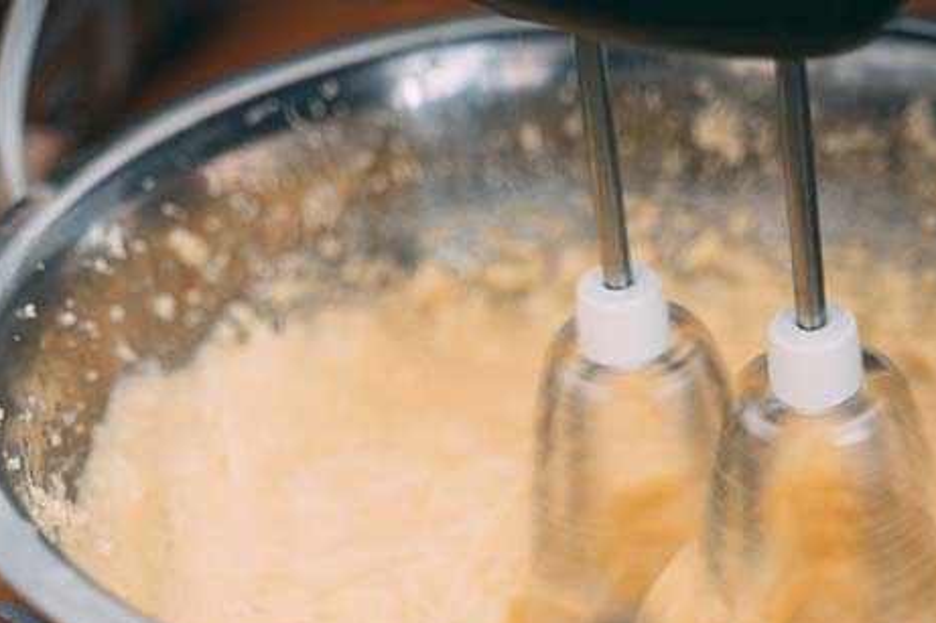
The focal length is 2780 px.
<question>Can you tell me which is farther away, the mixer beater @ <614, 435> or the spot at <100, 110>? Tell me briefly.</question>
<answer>It would be the spot at <100, 110>.</answer>
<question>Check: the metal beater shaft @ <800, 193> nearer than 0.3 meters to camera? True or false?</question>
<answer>False.</answer>
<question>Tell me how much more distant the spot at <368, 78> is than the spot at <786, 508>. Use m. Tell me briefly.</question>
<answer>Something like 0.089 meters.</answer>
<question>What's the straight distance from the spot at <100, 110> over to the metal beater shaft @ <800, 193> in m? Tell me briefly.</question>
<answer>I get 0.346 meters.</answer>
